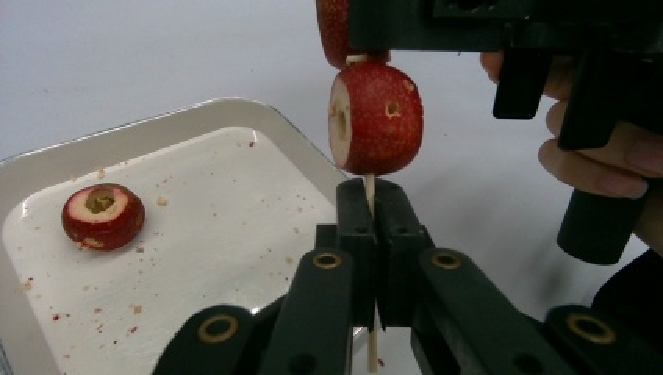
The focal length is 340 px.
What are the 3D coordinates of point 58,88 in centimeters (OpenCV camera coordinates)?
(-16.4, -6.0, 20.1)

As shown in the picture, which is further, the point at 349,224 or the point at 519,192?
the point at 519,192

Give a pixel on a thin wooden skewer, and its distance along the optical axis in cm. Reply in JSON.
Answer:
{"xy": [371, 188], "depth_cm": 9.3}

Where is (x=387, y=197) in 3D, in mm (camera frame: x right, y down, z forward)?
(15, 3, 91)

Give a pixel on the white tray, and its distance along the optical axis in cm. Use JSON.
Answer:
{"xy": [235, 117], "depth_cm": 21.1}

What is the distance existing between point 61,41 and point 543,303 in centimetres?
34.8

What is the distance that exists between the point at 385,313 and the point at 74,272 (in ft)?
0.433

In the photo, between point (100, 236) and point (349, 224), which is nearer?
point (349, 224)

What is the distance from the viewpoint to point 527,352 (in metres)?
0.048

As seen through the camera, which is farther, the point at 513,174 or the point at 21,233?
the point at 513,174

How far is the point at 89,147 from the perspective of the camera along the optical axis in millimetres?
164

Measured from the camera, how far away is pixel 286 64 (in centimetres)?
28.0

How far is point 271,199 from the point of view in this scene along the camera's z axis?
0.186 metres

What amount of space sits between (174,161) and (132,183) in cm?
2.4

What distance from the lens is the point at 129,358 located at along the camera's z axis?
0.124m

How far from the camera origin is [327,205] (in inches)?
7.63

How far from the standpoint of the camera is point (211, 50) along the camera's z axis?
0.265m

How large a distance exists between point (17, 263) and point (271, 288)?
101 millimetres

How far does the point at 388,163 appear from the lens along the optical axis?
88 mm
